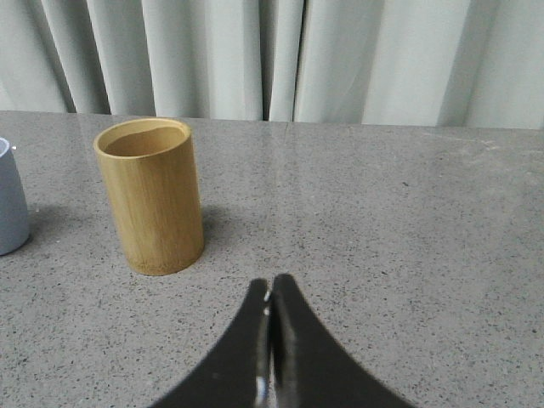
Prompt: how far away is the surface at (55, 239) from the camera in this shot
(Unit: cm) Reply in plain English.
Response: From where the picture was taken, the surface at (55, 239) is about 44.9 cm away.

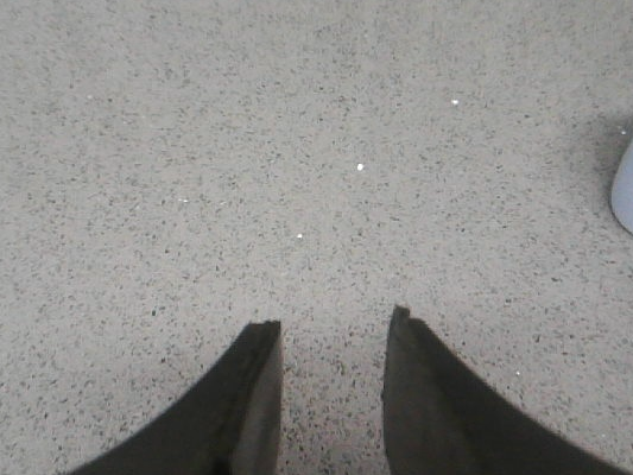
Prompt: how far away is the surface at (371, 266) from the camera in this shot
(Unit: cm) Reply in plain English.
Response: From where the picture was taken, the surface at (371, 266) is about 34.4 cm away.

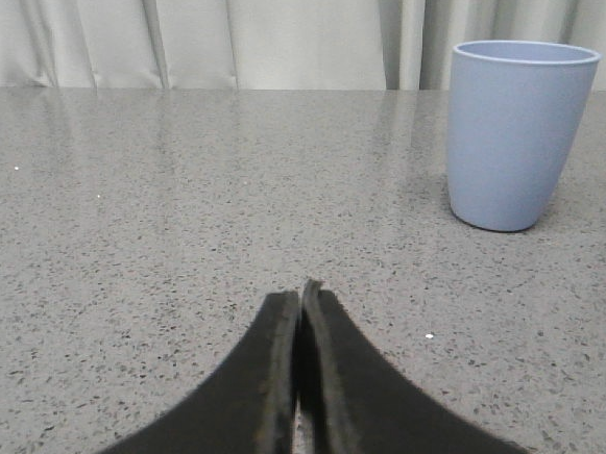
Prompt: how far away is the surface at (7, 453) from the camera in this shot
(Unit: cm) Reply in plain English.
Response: From where the picture was taken, the surface at (7, 453) is about 17.6 cm away.

